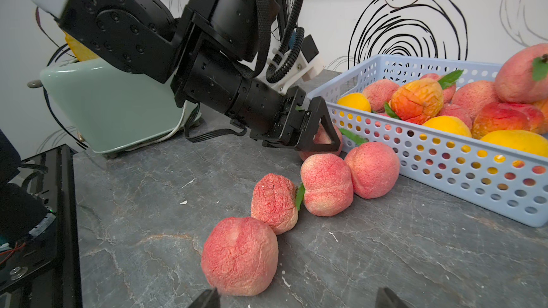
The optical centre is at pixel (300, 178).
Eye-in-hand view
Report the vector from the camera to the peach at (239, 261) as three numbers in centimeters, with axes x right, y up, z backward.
[-5.0, -6.8, -18.4]

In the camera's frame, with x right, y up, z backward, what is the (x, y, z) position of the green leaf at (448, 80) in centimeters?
[26.0, 15.6, -36.5]

